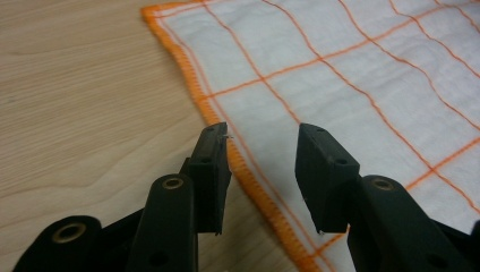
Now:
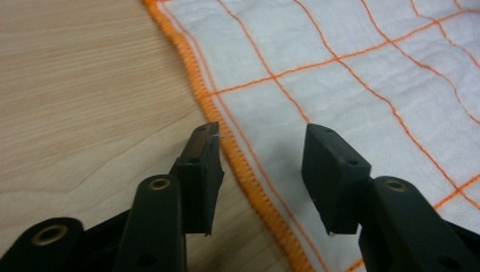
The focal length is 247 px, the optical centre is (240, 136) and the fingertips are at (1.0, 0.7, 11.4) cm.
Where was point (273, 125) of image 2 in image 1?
[262, 121]
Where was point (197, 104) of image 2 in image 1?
[195, 107]
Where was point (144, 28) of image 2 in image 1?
[146, 43]
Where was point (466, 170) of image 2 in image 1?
[440, 152]
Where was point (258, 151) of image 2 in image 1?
[250, 145]
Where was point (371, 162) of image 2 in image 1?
[357, 158]
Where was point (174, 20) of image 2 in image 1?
[172, 34]
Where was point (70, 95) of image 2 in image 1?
[86, 105]
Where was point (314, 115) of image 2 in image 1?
[299, 110]
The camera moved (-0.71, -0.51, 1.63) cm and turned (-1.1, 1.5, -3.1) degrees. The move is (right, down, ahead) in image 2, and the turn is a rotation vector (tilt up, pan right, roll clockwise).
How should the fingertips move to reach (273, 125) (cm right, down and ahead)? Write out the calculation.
Same point in image 1: (262, 121)
Lens distortion: small
Corrected for the turn = (262, 121) rotated by (1.1, -1.5, 3.1) degrees = (256, 117)
Shift in x = 256 - 273 = -17 px
Pixels from centre = 256 - 240 = 16 px
Depth = (focal length × move right - pixels from centre × move ahead) / shift = (247 × (-0.71) - 16 × 1.63) / (-17) = (-175.37 - 26.08) / (-17) = -201.45 / (-17) = 11.8 cm
Right of the camera = (x - centre x) × depth / focal length = (273 - 240) × 11.8 / 247 = 1.6 cm
Down from the camera = (y - centre y) × depth / focal length = (125 - 136) × 11.8 / 247 = -0.5 cm
Offset = (right, down, depth) - fingertips = (1.6, -0.5, 11.8) - (1.0, 0.7, 11.4) = (0.6, -1.2, 0.4) cm
Between the fingers? maybe
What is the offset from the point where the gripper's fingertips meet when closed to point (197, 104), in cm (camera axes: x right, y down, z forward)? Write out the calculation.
Same point in image 1: (195, 107)
Lens distortion: small
Corrected for the turn = (195, 107) rotated by (1.1, -1.5, 3.1) degrees = (190, 99)
Shift in x = 190 - 197 = -7 px, too small to triangulate
Depth by eye ≈ 12.7 cm
Right of the camera = (x - centre x) × depth / focal length = (197 - 240) × 12.7 / 247 = -2.2 cm
Down from the camera = (y - centre y) × depth / focal length = (104 - 136) × 12.7 / 247 = -1.6 cm
Offset = (right, down, depth) - fingertips = (-2.2, -1.6, 12.7) - (1.0, 0.7, 11.4) = (-3.2, -2.3, 1.3) cm
Between the fingers? no
